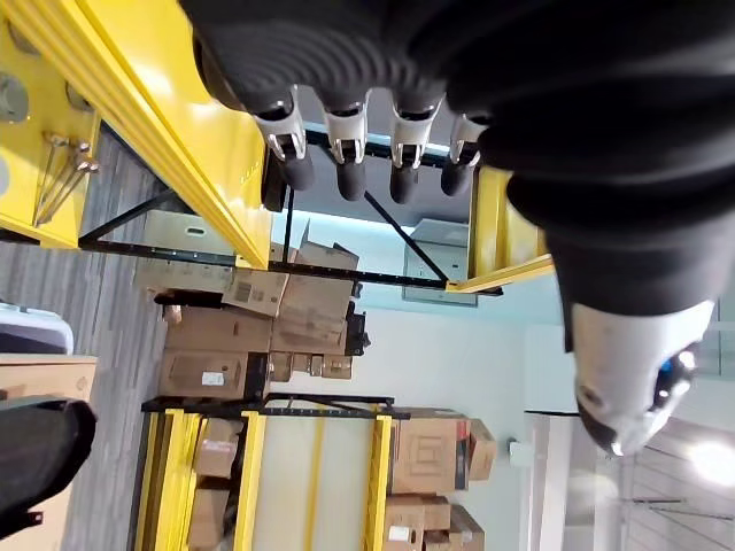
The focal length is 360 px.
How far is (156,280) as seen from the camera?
56.53 inches

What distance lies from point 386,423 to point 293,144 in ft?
6.320

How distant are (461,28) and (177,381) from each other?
201.3 centimetres

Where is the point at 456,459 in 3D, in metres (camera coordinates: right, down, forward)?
(0.465, 0.923, 2.046)

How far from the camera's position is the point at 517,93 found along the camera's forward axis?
0.208ft

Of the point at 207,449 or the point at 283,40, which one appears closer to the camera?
the point at 283,40

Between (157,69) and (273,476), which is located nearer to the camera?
(157,69)

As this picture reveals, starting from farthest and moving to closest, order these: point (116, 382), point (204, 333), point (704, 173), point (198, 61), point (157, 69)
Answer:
point (204, 333)
point (116, 382)
point (198, 61)
point (157, 69)
point (704, 173)

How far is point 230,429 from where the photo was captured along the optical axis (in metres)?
1.711

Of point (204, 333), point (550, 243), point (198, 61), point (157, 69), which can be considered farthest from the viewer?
point (204, 333)

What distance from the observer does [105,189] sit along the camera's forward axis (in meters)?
1.216

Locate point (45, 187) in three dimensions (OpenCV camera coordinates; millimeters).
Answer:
(-696, -235, 750)

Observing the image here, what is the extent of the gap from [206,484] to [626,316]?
6.760 ft

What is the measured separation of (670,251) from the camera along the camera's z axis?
0.241ft

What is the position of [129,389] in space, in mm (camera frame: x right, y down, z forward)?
(-1052, 391, 1535)

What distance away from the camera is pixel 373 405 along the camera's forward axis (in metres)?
2.127

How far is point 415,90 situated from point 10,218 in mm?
935

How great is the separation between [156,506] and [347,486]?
0.922m

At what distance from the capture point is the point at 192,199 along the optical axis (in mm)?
459

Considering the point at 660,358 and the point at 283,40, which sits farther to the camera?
the point at 660,358

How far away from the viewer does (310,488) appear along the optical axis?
6.517ft

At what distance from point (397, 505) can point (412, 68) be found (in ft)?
6.814

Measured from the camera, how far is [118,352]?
142.9cm
